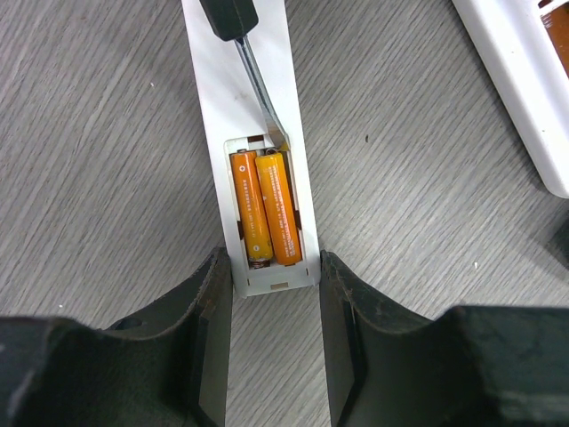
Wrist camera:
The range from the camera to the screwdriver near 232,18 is 3.6 inches.
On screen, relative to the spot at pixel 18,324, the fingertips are higher.
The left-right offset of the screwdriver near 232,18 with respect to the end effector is 0.4 inches to the left.
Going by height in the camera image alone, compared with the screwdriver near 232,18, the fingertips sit lower.
